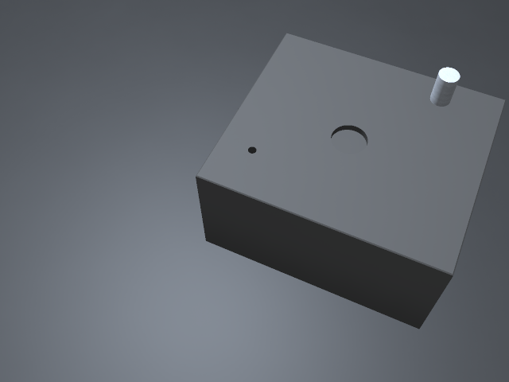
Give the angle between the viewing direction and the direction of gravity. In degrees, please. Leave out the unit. 34
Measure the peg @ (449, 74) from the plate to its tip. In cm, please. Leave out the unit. 1.7
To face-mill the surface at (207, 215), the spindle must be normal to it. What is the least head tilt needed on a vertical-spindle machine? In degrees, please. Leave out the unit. 90
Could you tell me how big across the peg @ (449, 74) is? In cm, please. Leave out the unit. 1.0
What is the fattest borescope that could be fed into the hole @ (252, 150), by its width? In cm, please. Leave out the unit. 0.4
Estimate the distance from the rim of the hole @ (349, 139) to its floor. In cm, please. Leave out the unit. 0.3
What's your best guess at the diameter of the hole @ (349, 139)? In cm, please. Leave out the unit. 1.7
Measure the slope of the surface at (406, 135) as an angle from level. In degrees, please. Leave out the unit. 0
